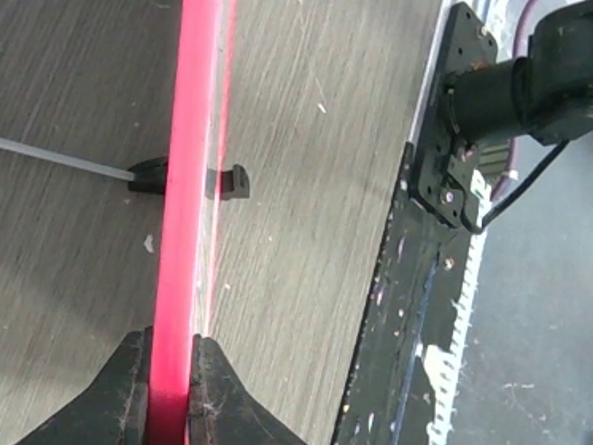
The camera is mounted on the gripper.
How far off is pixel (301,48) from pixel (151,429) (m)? 0.42 metres.
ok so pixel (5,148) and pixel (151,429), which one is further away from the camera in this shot Pixel (5,148).
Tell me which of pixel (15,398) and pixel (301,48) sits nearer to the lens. Pixel (15,398).
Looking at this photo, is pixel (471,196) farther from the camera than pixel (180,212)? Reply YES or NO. YES.
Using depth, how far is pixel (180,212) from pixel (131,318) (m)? 0.27 metres.
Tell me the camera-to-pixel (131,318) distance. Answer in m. 0.37 metres.
